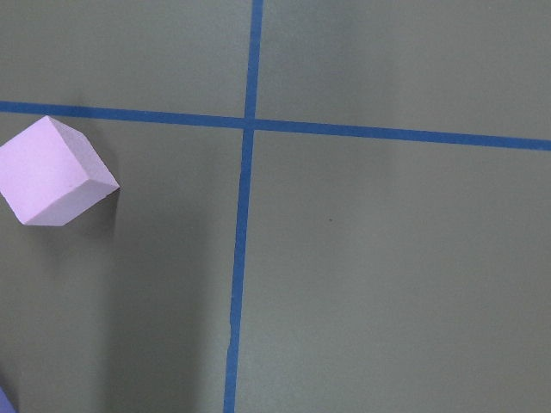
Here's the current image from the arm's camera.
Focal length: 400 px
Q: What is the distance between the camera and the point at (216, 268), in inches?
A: around 14.2 inches
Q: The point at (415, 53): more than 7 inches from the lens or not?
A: yes
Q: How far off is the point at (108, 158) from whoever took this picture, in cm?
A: around 36.3 centimetres
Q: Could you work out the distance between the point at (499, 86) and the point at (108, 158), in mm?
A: around 372 millimetres
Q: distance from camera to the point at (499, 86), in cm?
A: around 37.4 centimetres
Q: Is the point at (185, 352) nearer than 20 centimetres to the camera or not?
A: no
